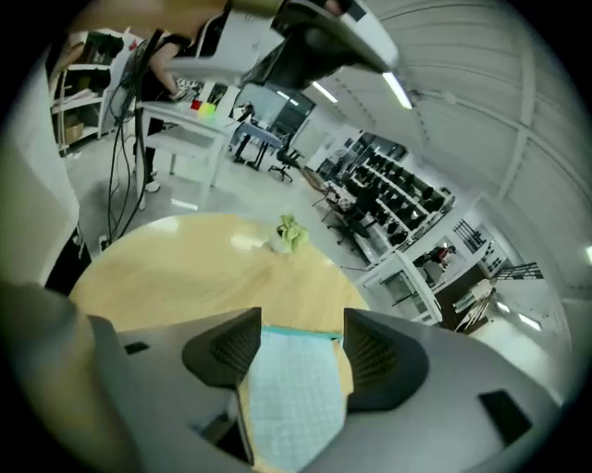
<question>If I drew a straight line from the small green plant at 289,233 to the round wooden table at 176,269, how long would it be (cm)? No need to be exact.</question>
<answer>roughly 19 centimeters</answer>
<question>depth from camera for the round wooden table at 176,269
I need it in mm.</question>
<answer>The round wooden table at 176,269 sits about 161 millimeters away.</answer>
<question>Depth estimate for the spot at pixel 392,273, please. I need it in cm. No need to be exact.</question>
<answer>About 241 centimeters.</answer>
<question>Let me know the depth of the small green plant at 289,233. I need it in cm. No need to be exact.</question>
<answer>Around 26 centimeters.</answer>
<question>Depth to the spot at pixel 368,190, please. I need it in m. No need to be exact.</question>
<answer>Around 2.40 meters.</answer>
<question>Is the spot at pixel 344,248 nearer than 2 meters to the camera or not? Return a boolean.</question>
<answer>False</answer>
